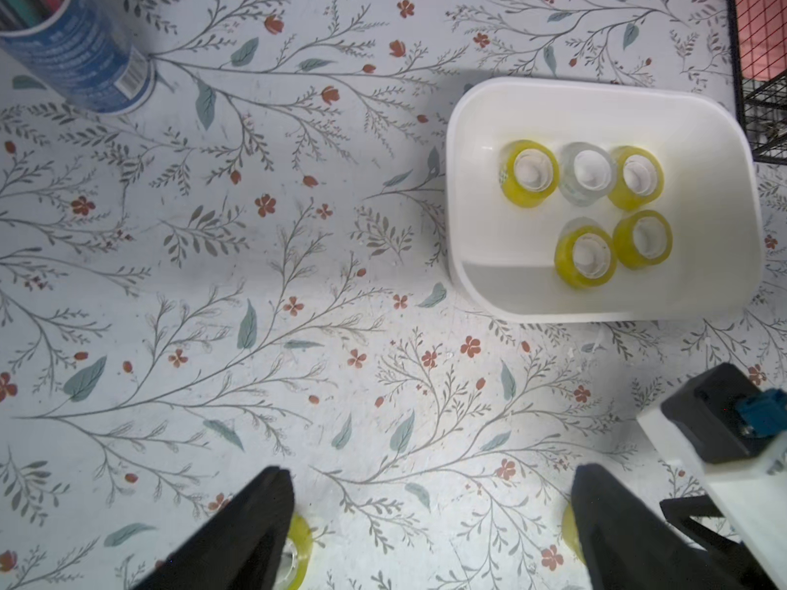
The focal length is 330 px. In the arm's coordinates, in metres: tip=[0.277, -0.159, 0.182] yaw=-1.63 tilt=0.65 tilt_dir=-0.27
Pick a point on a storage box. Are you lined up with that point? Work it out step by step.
Storage box: pixel (697, 285)
Where the gripper would land if it went straight down: (395, 399)
Offset right in the image ≈ 0.257 m
Offset up in the image ≈ 0.086 m
Image right, in the arm's axes = (cos(yaw), sin(yaw)) = (cos(-1.63), sin(-1.63)) = (-0.059, -0.998)
Image up, in the arm's axes = (-sin(yaw), cos(yaw)) = (0.998, -0.059)
Move = offset right × image right + offset up × image up = 0.257 × (-0.059, -0.998) + 0.086 × (0.998, -0.059) = (0.071, -0.262) m
Goal = tip + move = (0.277, -0.159) + (0.071, -0.262) = (0.348, -0.421) m
Distance to move = √(0.071² + (-0.262)²) = 0.271 m
Lined up (within 0.02 m)? 0.271 ≥ 0.02, so no
